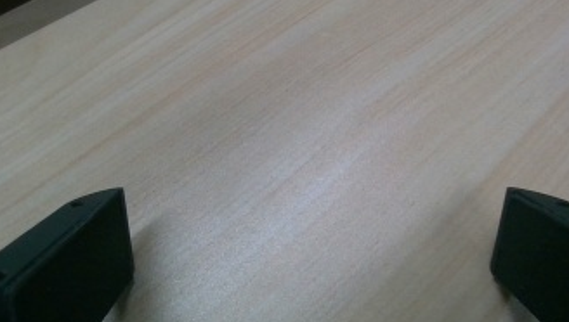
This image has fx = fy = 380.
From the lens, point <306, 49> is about 18 cm away.
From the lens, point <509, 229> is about 10 cm away.
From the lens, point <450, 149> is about 15 cm away.
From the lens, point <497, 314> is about 12 cm away.
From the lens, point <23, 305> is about 6 cm away.
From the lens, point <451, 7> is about 20 cm away.
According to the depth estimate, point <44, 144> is 16 cm from the camera.
